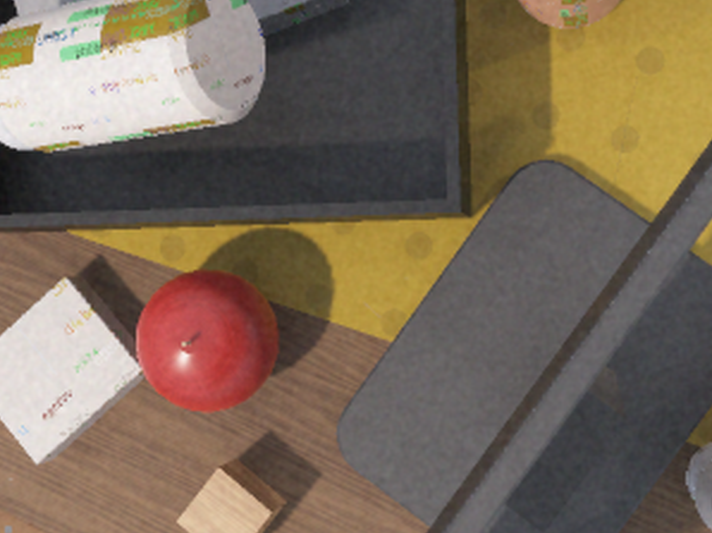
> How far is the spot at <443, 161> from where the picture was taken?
Approximately 83.2 cm.
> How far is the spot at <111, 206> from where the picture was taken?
Approximately 86.6 cm.
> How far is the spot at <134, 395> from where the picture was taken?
Approximately 86.8 cm.
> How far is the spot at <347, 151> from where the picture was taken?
Approximately 84.1 cm.
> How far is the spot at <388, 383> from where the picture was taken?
Approximately 82.9 cm.
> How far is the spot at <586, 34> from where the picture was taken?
Approximately 82.1 cm.
